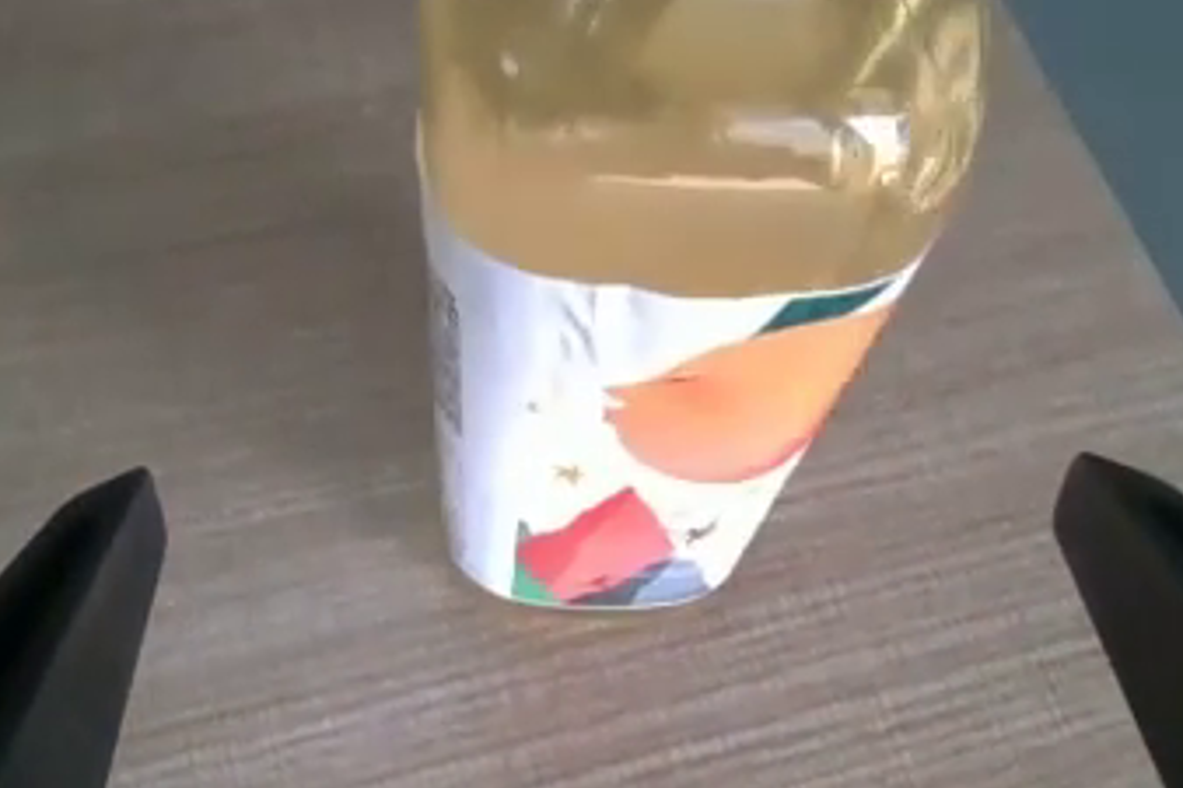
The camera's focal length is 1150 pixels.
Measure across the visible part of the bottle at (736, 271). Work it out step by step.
True span ≈ 5.7 cm
Edges: (432, 271), (911, 271)
Span in pixels = 911 - 432 = 479 px
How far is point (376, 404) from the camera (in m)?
0.28
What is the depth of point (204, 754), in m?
0.24
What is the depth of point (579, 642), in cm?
25.4
